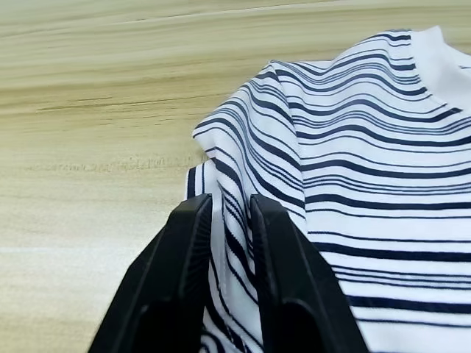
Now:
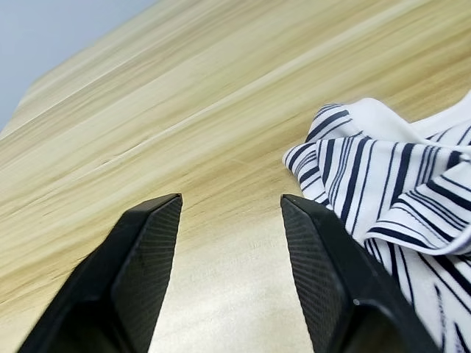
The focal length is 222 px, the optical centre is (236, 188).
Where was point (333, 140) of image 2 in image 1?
moved
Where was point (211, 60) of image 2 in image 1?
out of view
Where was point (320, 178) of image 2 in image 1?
moved
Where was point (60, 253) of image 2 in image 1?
[57, 87]
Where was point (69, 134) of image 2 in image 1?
out of view
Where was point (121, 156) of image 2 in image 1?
[161, 17]
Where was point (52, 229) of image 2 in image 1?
[54, 62]
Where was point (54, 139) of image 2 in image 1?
out of view
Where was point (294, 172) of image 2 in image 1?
moved
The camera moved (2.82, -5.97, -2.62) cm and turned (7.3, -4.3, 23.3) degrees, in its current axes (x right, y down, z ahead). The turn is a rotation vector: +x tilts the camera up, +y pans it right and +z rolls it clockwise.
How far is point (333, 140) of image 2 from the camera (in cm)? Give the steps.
Same point in image 1: it moved, so can't triangulate
Depth ≈ 14.8 cm
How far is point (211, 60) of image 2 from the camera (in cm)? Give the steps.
Same point in image 1: out of view, so can't triangulate
Depth ≈ 30.9 cm
